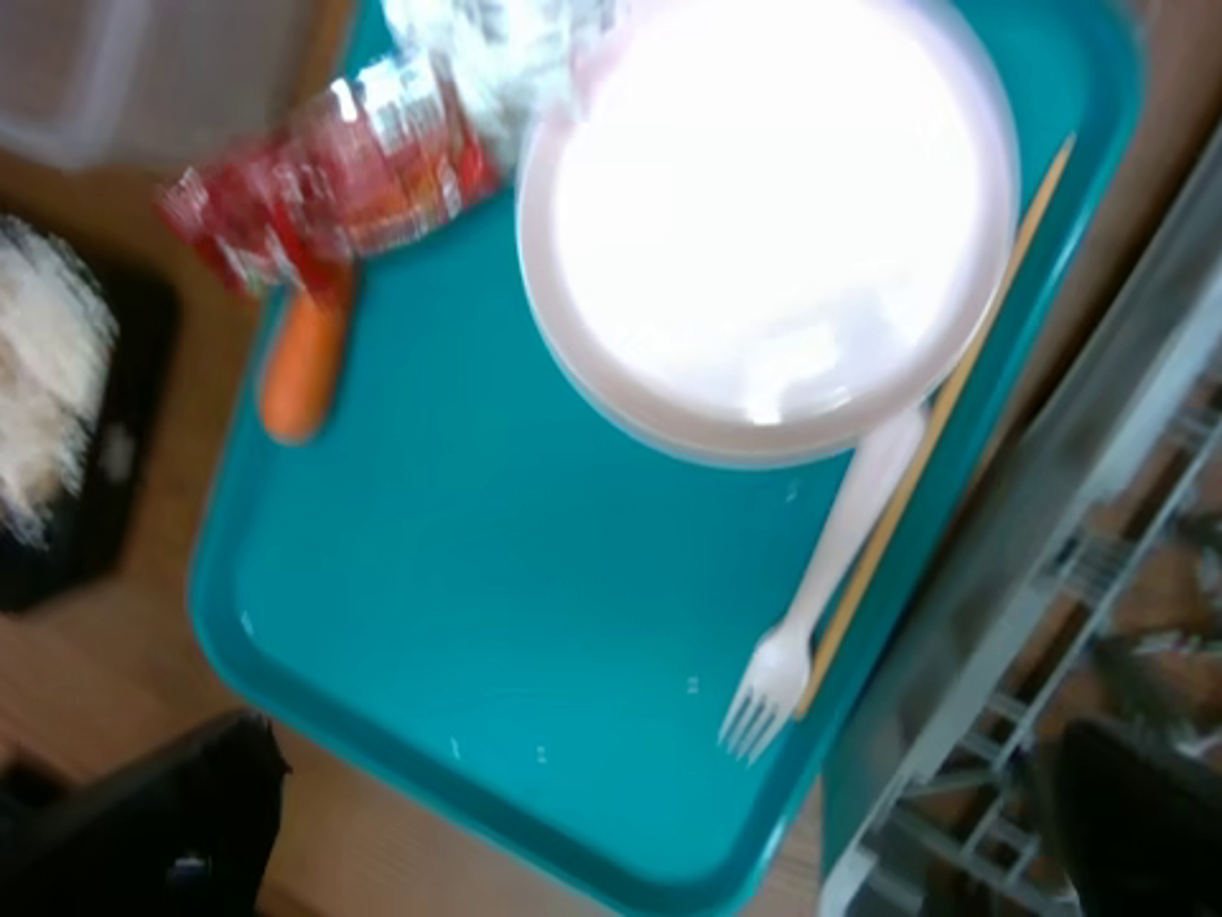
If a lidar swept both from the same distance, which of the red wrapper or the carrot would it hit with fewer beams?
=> The carrot.
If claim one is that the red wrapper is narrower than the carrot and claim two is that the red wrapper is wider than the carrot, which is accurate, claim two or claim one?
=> Claim two.
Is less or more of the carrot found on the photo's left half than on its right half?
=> More.
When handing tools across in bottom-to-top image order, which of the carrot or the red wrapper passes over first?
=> The carrot.
